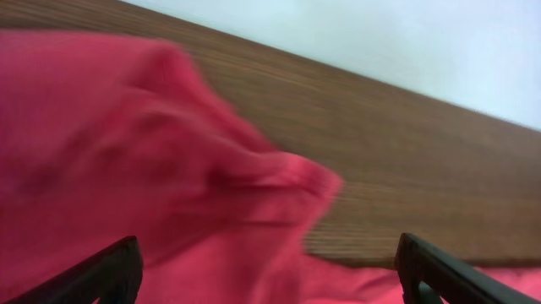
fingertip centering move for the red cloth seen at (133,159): Left: 0.062 metres and up: 0.014 metres
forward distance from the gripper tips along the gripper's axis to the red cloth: 0.041 metres
